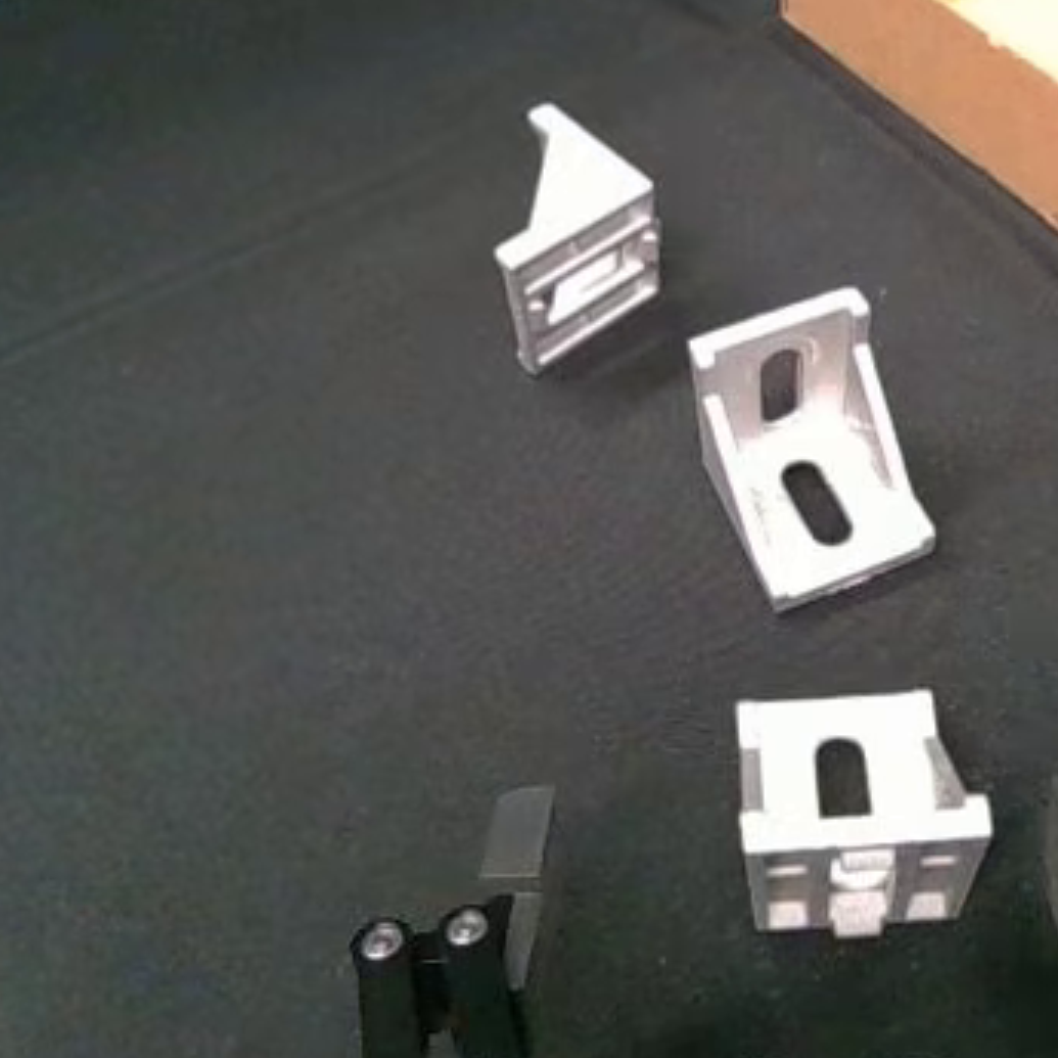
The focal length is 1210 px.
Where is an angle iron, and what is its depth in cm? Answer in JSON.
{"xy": [866, 823], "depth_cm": 16.9}
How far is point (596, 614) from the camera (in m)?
0.240
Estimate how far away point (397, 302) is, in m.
0.295
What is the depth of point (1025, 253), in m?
0.297
